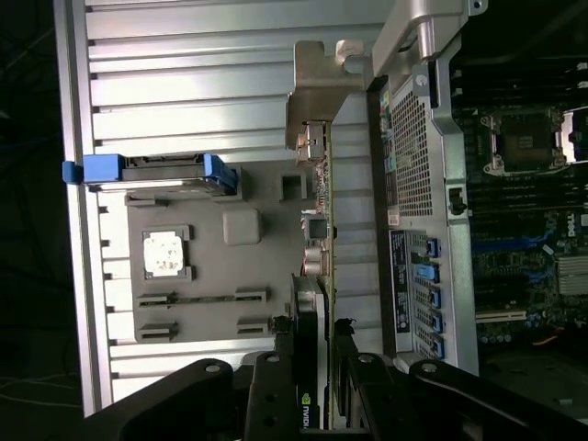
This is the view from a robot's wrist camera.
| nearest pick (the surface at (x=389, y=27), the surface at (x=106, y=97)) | The surface at (x=389, y=27). |
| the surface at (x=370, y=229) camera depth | 43.1 centimeters. |
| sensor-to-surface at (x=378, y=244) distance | 41.7 centimeters. |
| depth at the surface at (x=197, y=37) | 42.8 centimeters. |
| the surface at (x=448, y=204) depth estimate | 26.5 centimeters. |
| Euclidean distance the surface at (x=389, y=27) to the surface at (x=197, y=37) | 23.4 centimeters. |
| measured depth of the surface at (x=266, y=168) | 42.5 centimeters. |
